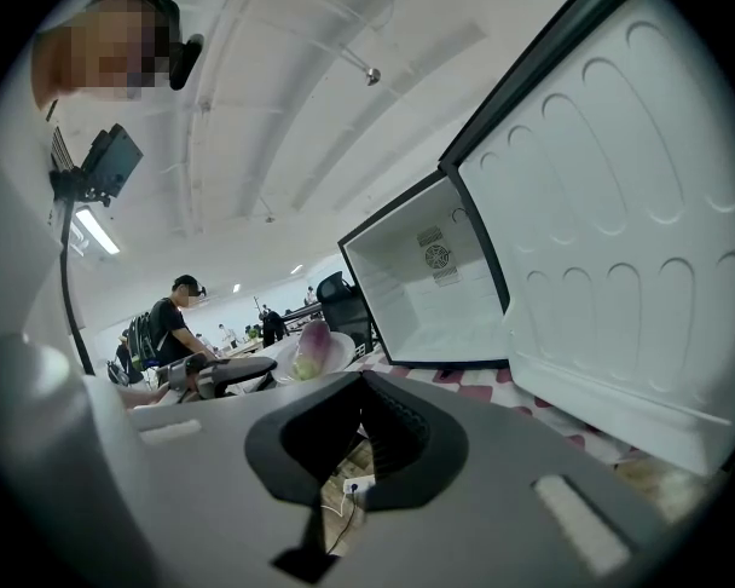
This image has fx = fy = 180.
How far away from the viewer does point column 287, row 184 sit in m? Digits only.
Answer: 3.45
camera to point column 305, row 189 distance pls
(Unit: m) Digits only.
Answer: 3.85
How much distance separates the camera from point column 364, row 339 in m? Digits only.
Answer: 1.12
